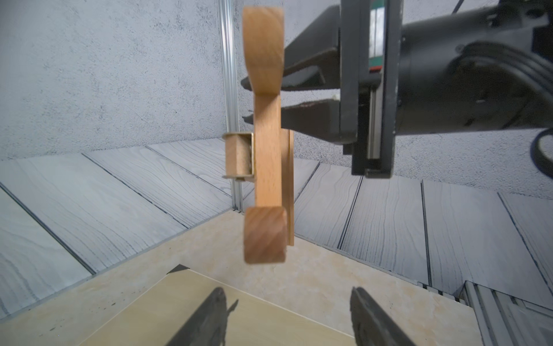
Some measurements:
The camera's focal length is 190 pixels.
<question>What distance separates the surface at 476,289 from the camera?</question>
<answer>About 16.7 inches</answer>
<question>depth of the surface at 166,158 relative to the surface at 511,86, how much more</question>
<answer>About 17.8 inches</answer>
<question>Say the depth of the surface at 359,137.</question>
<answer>About 4.3 inches</answer>
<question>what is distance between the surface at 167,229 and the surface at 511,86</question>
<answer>About 25.6 inches</answer>
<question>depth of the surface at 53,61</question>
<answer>About 13.7 inches</answer>
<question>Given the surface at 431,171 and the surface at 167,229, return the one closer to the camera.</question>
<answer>The surface at 431,171</answer>
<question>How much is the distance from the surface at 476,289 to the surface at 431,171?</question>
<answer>About 10.2 inches</answer>
